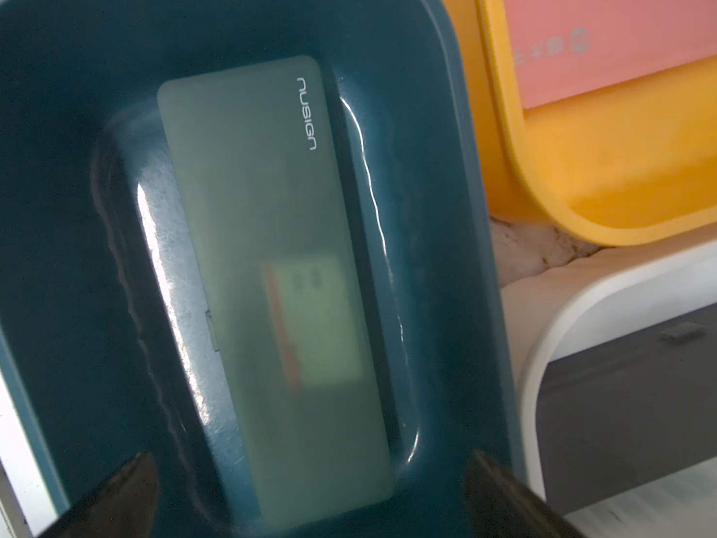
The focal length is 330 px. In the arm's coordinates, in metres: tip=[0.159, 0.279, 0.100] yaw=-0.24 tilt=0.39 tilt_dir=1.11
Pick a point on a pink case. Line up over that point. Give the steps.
Pink case: at (586, 43)
Where the gripper would land: (303, 389)
Offset right in the image ≈ 0.128 m
Offset up in the image ≈ 0.150 m
Image right, in the arm's axes = (cos(yaw), sin(yaw)) = (cos(-0.24), sin(-0.24)) = (0.971, -0.238)
Image up, in the arm's axes = (-sin(yaw), cos(yaw)) = (0.238, 0.971)
Move = offset right × image right + offset up × image up = 0.128 × (0.971, -0.238) + 0.150 × (0.238, 0.971) = (0.160, 0.115) m
Goal = tip + move = (0.159, 0.279) + (0.160, 0.115) = (0.319, 0.394) m
Distance to move = √(0.160² + 0.115²) = 0.197 m
Lined up to begin with (within 0.02 m)? 0.197 ≥ 0.02, so no
